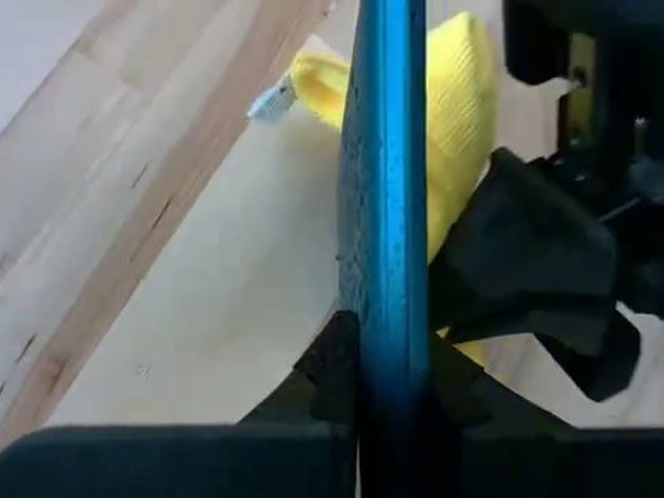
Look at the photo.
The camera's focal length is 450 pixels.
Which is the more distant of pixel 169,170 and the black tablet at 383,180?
pixel 169,170

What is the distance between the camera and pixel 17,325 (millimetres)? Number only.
220

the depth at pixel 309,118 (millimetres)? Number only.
262

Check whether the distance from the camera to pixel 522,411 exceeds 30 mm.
yes

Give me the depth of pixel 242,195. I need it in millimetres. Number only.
251

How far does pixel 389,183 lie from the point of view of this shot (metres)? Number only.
0.073

